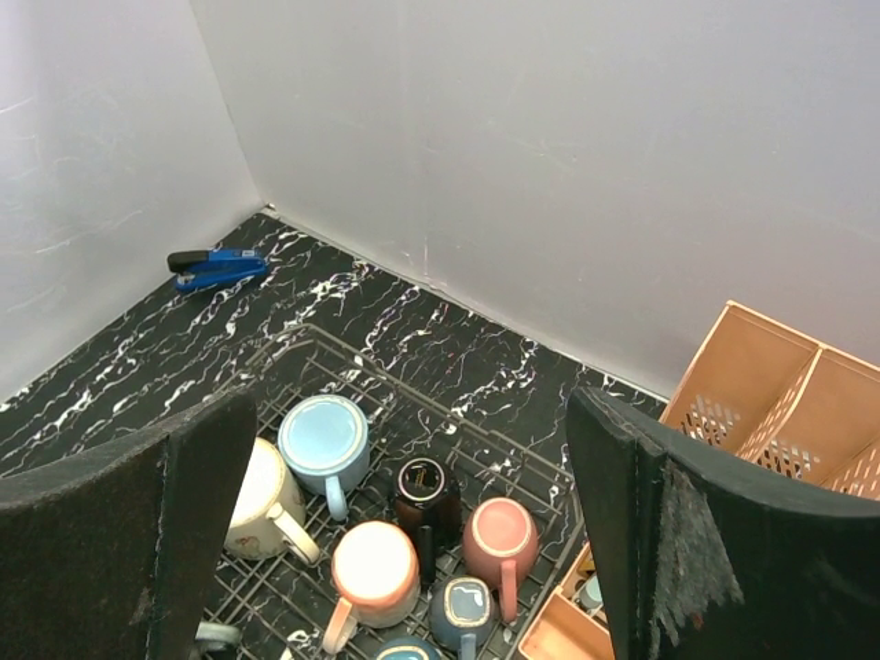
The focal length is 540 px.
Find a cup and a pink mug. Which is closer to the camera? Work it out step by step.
Cup: at (322, 433), depth ~ 61.8 cm
Pink mug: at (499, 543), depth ~ 51.9 cm
Depths: 51.9 < 61.8
Closer to the camera: pink mug
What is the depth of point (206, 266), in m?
0.890
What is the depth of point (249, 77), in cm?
83.9
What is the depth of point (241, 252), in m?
0.911
